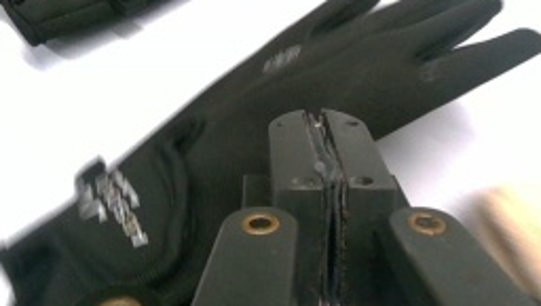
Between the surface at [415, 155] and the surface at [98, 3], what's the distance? 15.3 cm
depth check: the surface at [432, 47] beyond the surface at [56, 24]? Nope.
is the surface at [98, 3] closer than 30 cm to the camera Yep.
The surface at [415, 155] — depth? Looks like 17.3 cm.
